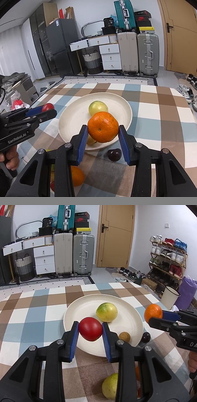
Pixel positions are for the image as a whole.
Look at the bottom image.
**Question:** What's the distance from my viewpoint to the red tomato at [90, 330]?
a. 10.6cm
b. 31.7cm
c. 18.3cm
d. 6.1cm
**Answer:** a. 10.6cm

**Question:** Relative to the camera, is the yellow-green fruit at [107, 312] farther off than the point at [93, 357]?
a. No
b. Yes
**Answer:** b. Yes

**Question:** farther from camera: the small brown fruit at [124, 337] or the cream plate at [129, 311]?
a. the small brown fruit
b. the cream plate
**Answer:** b. the cream plate

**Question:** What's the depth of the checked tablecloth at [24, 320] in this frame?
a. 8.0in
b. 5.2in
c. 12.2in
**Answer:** a. 8.0in

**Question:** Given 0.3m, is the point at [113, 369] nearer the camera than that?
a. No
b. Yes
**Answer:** b. Yes

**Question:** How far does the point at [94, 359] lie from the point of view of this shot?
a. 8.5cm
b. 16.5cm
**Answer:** b. 16.5cm

